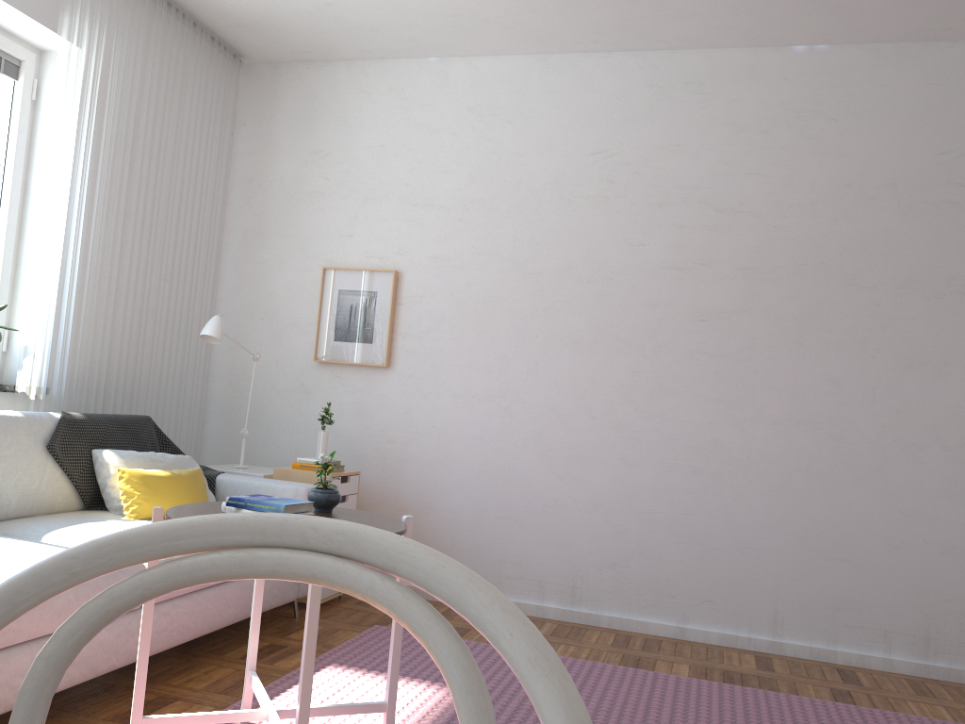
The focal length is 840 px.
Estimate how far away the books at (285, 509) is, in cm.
215.6
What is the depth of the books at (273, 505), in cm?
213.6
